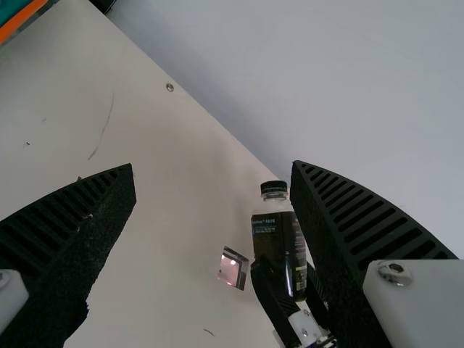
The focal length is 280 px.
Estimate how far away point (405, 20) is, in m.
0.39
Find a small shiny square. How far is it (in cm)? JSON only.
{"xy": [233, 269], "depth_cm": 45.4}
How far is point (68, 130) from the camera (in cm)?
32.4
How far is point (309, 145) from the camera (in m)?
0.60
